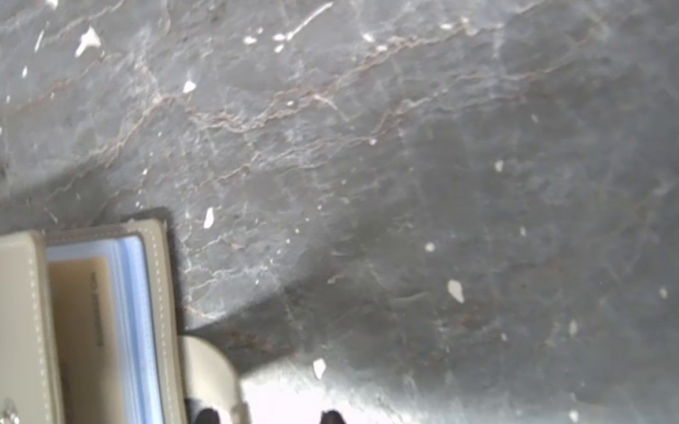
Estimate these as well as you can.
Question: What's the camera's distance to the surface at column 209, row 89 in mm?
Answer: 133mm.

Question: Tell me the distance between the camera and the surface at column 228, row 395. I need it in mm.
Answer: 135mm.

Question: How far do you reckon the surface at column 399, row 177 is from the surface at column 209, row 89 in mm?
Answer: 72mm.

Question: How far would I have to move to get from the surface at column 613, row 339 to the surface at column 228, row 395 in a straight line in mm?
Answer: 122mm.

